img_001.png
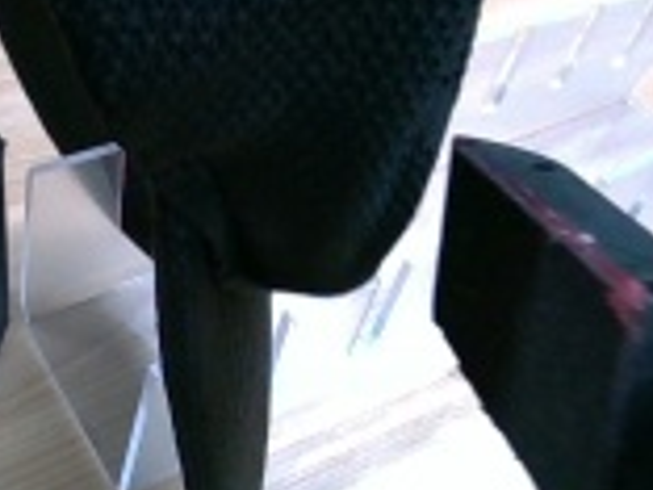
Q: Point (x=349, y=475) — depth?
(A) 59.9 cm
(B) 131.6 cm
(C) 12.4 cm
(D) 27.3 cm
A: D
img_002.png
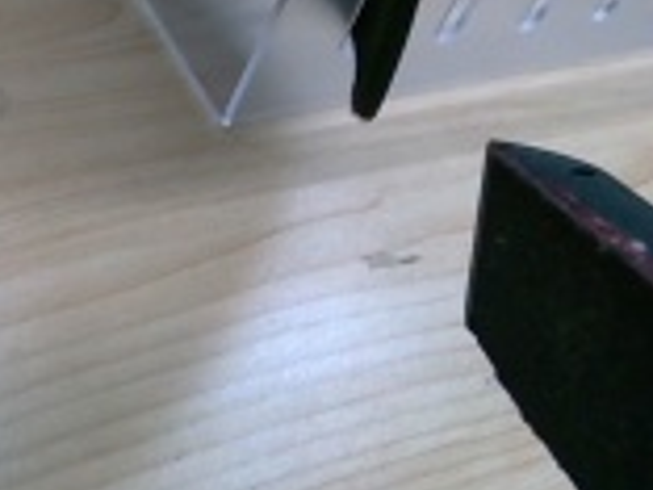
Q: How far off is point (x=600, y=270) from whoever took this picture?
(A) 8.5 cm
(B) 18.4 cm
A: A
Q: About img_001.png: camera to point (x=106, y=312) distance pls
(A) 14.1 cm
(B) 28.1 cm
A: B
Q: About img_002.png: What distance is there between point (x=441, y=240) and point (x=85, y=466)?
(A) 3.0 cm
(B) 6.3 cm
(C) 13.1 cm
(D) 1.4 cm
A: C
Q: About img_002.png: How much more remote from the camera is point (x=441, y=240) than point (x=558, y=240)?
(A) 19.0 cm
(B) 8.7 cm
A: A
